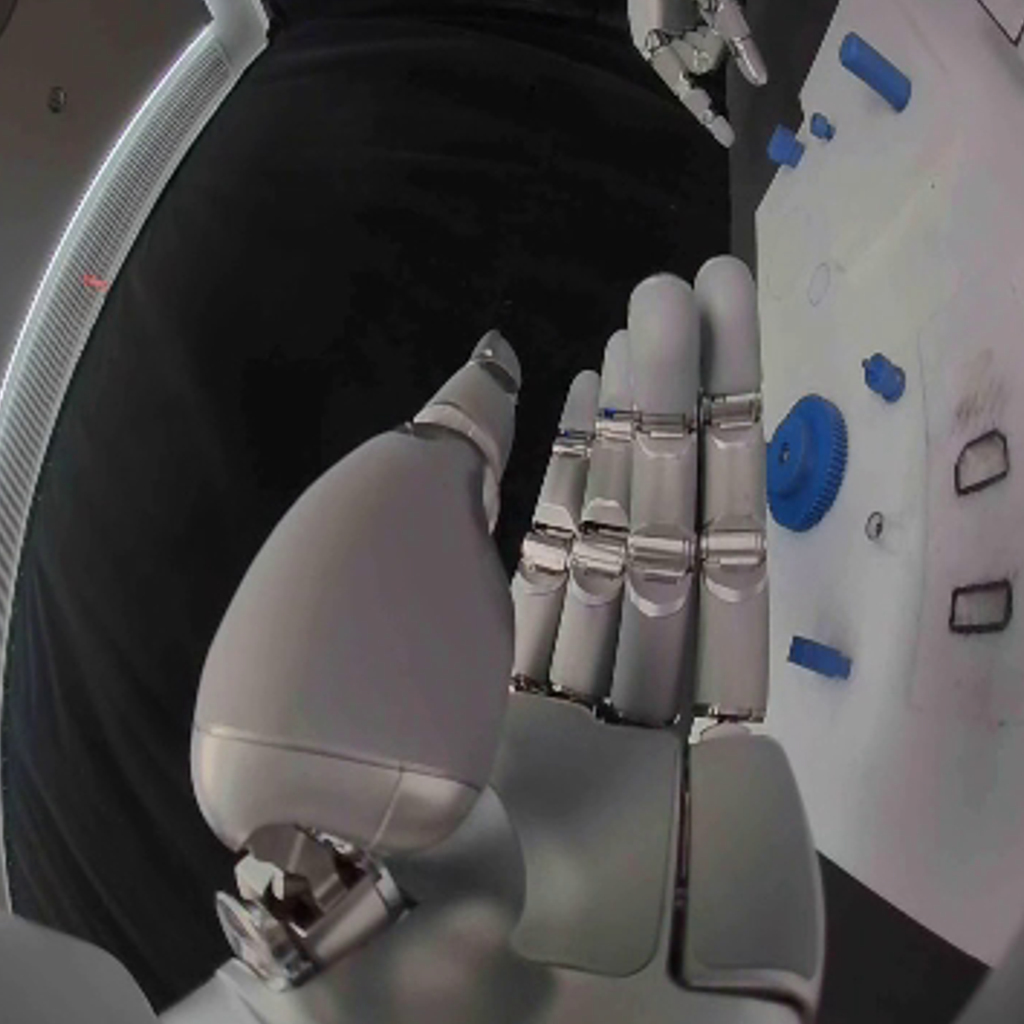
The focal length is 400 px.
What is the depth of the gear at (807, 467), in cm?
17.4
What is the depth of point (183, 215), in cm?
85.4
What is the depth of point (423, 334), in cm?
67.9
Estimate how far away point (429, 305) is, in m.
0.690
